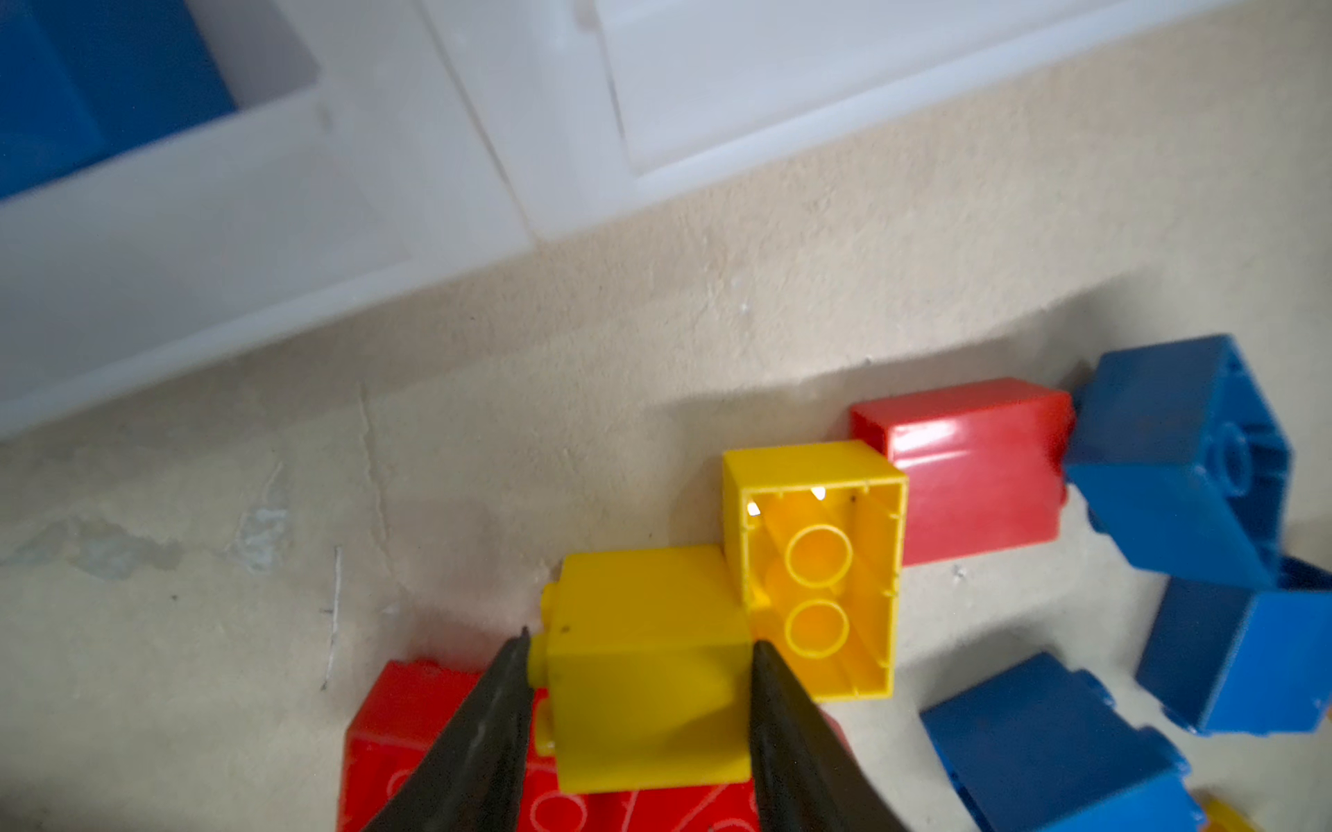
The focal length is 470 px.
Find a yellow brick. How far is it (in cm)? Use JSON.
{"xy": [812, 500], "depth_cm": 9.3}
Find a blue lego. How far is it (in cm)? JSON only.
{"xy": [1176, 463], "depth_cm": 8.2}
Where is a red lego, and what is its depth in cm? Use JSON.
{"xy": [978, 440], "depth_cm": 9.6}
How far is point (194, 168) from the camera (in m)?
0.053
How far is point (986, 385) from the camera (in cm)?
10.6
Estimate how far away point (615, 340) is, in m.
0.105
